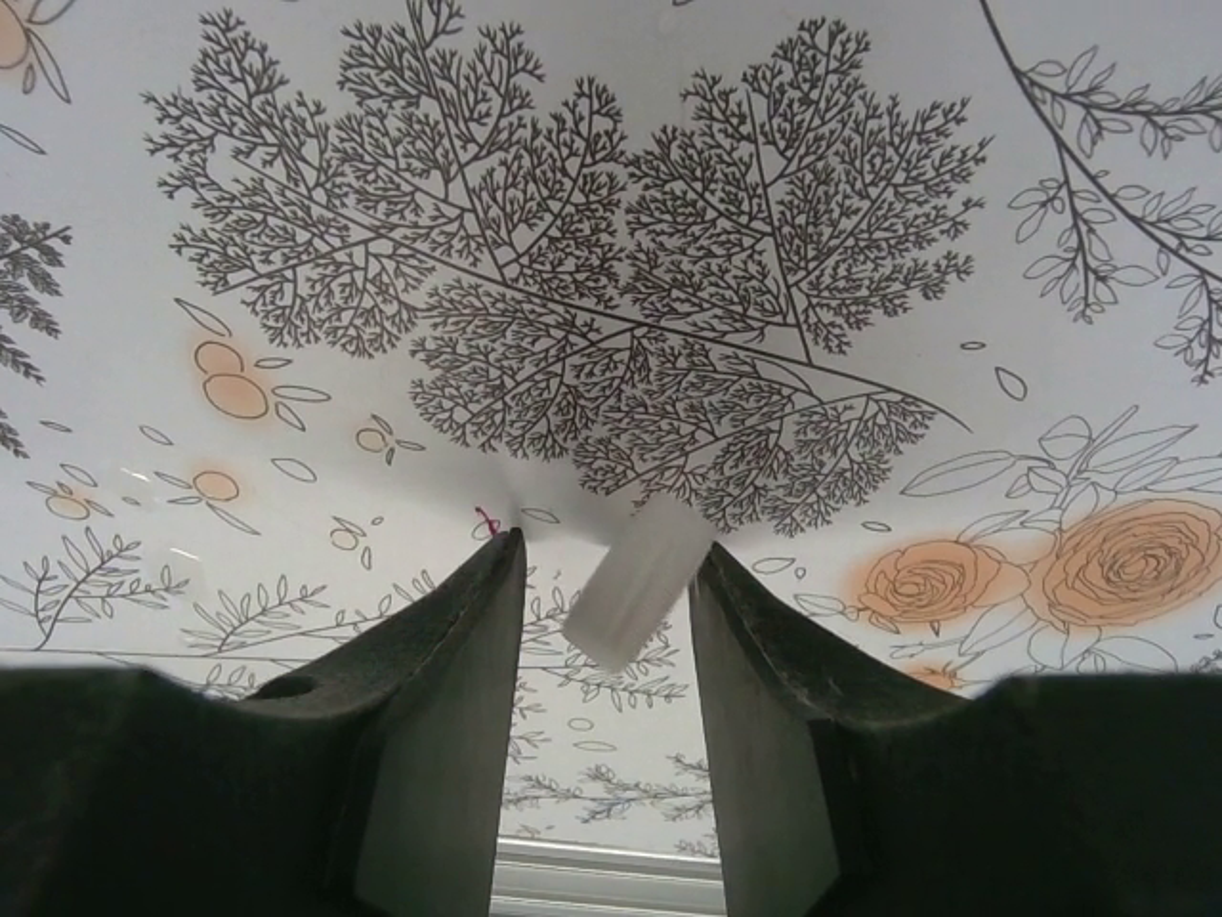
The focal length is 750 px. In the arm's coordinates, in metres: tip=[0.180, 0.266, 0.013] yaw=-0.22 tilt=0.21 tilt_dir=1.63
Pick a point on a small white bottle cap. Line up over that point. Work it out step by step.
Small white bottle cap: at (631, 583)
Going straight down, the gripper lands at: (605, 552)
Offset right in the image ≈ 0.005 m
Offset up in the image ≈ 0.005 m (measured in the arm's xy plane; from this camera angle, the point appears below the landing spot)
Image right, in the arm's axes = (cos(yaw), sin(yaw)) = (cos(-0.22), sin(-0.22)) = (0.976, -0.218)
Image up, in the arm's axes = (-sin(yaw), cos(yaw)) = (0.218, 0.976)
Move = offset right · image right + offset up · image up = 0.005 · (0.976, -0.218) + 0.005 · (0.218, 0.976) = (0.006, 0.004) m
New position = tip + move = (0.180, 0.266) + (0.006, 0.004) = (0.186, 0.270) m
Distance to move = √(0.006² + 0.004²) = 0.007 m
Lined up to begin with (within 0.02 m)? 0.007 < 0.02, so yes
